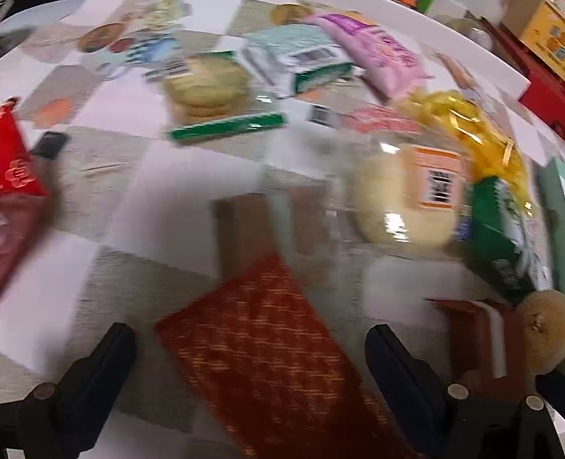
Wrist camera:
| pixel column 148, row 48 depth (from camera) | 7.8 inches |
| camera-to-pixel column 179, row 147 distance | 6.1 inches |
| pixel column 505, row 156 depth estimate | 6.3 inches |
| depth reading for pixel column 454, row 169 | 4.8 inches |
| measured distance pixel column 454, row 169 to pixel column 240, row 223 | 4.0 inches |
| pixel column 359, row 334 depth value | 5.1 inches |
| pixel column 240, row 223 depth estimate | 5.6 inches |
| pixel column 265, row 293 depth (from camera) | 4.9 inches |
